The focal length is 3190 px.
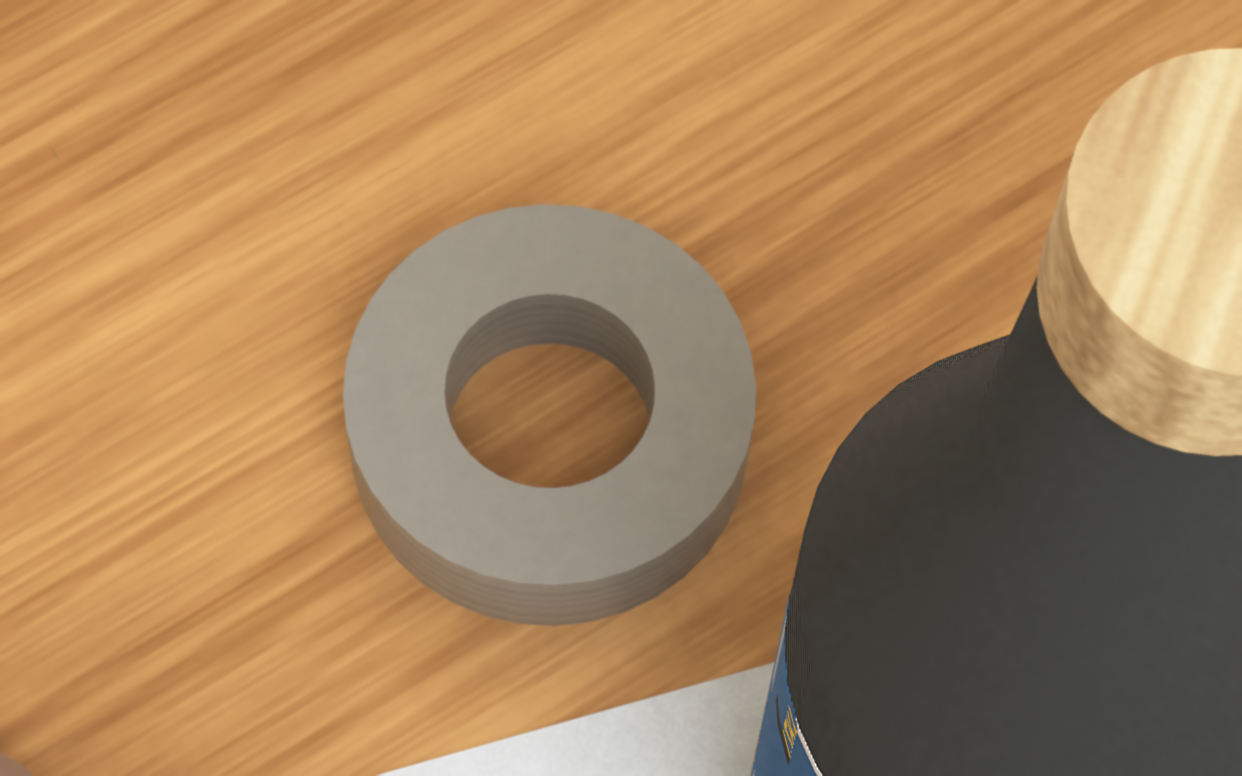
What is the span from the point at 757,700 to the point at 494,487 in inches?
2.04

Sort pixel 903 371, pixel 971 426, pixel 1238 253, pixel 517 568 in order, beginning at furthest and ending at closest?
pixel 903 371 → pixel 517 568 → pixel 971 426 → pixel 1238 253

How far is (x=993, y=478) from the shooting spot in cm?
30.4

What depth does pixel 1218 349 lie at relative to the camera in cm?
25.7

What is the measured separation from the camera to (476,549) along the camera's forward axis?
47.4 cm

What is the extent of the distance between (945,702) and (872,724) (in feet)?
0.042

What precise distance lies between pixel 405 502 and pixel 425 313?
31 millimetres

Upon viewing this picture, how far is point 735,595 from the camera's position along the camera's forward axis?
493mm

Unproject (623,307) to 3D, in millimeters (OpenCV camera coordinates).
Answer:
(0, -12, 490)

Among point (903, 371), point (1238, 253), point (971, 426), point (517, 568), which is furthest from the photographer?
point (903, 371)

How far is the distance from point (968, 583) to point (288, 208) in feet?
0.740

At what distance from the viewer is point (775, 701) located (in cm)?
38.2

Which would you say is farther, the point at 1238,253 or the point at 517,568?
the point at 517,568

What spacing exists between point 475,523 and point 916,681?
0.158m

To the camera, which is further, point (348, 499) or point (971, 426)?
point (348, 499)

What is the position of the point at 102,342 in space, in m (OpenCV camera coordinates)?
(-0.082, -0.007, 0.507)

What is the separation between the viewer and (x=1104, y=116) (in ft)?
0.868

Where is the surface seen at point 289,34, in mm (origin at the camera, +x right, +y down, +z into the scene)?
(-55, -59, 529)

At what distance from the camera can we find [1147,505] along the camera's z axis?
28.4cm

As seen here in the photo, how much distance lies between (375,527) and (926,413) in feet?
0.593

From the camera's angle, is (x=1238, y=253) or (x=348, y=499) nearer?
(x=1238, y=253)

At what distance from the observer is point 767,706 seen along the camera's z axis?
0.401 m

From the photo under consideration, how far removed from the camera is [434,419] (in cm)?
48.2
